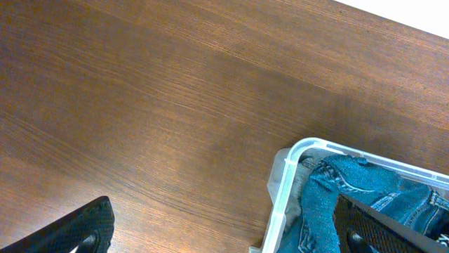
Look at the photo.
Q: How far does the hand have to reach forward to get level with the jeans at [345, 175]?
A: about 12.4 centimetres
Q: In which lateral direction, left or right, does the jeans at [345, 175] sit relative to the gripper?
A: right
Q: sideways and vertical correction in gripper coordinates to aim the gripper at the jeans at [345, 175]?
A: right 12.9 centimetres and down 8.0 centimetres
